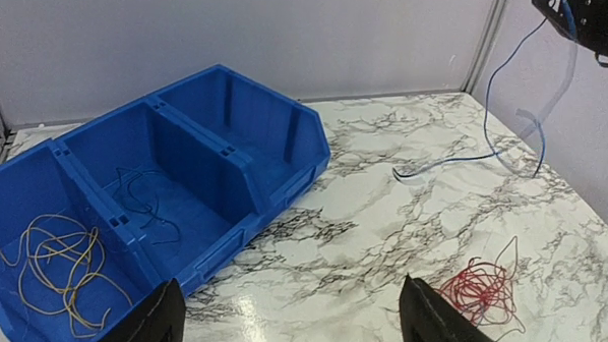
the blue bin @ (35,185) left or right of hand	Left
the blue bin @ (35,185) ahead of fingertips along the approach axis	218 millimeters
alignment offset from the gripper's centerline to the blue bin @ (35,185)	322 millimeters left / 130 millimeters down
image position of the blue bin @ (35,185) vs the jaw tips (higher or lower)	Higher
